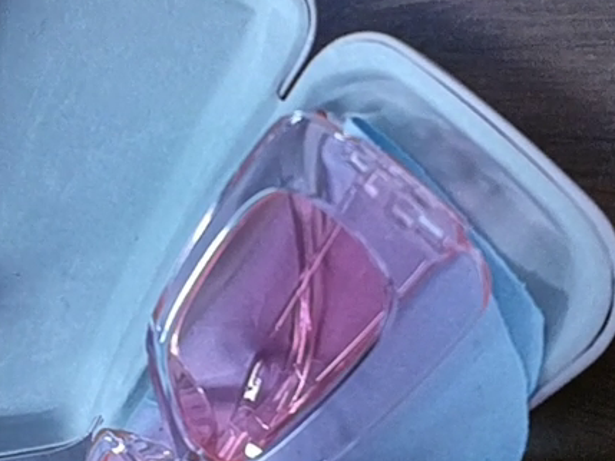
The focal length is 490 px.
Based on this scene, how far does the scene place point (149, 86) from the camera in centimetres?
8.6

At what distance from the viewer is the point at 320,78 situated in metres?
0.095

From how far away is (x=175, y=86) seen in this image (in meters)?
0.088

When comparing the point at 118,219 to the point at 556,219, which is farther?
the point at 118,219

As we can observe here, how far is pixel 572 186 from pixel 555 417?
0.037m

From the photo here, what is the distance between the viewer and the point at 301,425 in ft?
0.251

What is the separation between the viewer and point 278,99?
101 millimetres

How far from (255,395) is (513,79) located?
72 millimetres

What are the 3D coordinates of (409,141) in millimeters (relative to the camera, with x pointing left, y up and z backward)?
(-18, 16, -85)

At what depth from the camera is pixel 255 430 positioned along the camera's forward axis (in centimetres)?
8.2

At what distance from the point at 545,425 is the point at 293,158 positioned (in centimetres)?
6.4

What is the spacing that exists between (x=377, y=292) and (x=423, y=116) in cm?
3.3

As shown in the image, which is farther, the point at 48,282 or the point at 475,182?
the point at 48,282

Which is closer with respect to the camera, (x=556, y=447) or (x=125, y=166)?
(x=556, y=447)

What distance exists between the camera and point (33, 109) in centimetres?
7.6

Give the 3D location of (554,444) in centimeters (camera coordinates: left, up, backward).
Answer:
(-4.1, -3.4, -6.8)

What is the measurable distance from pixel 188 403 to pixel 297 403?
2.6cm

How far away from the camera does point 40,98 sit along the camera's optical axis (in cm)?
7.5

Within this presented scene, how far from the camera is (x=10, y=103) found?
0.073 meters

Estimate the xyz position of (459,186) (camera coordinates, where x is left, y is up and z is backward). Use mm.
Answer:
(-26, 8, -80)
